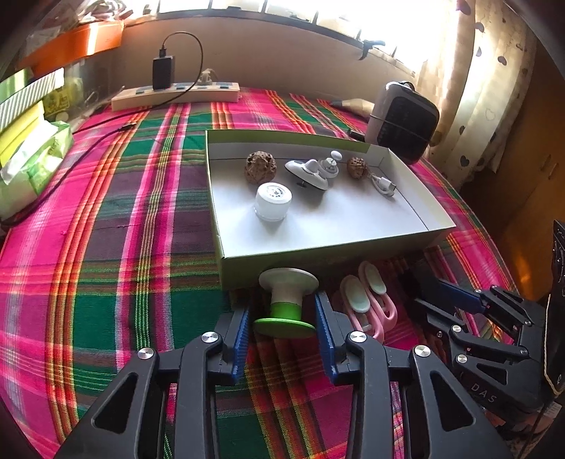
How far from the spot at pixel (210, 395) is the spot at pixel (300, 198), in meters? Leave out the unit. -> 0.170
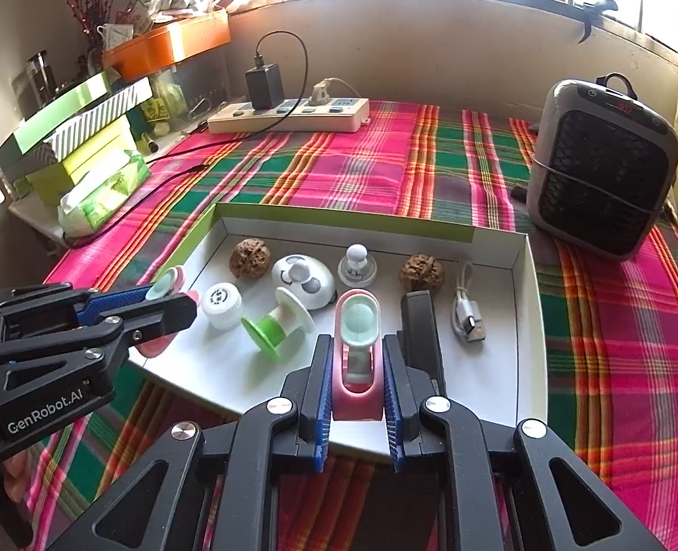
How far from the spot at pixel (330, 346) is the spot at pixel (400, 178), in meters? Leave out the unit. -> 0.229
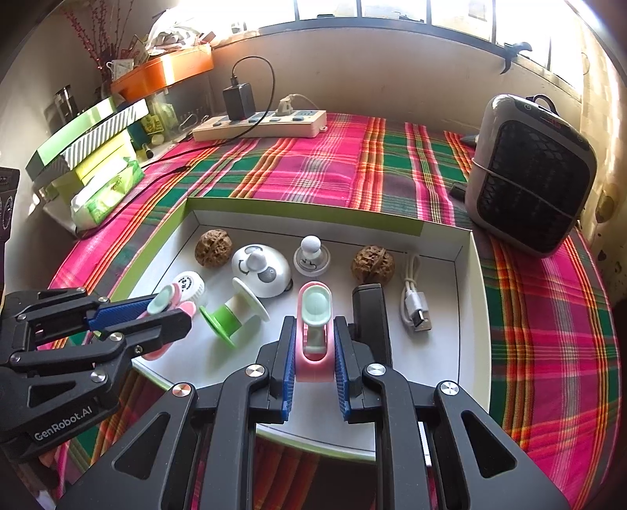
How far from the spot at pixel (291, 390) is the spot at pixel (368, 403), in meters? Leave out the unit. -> 0.029
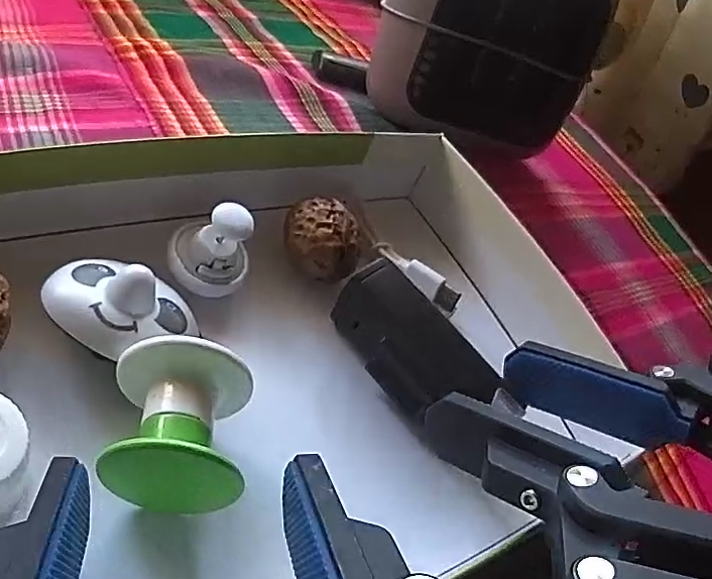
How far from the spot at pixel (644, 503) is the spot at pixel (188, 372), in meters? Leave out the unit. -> 0.105
